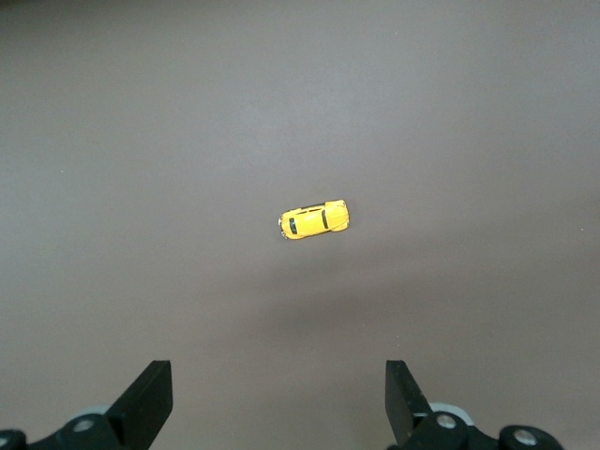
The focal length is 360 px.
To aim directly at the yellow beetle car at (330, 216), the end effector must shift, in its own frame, up.
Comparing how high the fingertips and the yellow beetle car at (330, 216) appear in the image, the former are lower.
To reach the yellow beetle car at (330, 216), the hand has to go right.
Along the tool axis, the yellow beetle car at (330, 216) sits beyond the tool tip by 39cm.
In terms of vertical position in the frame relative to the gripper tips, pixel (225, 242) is further up.
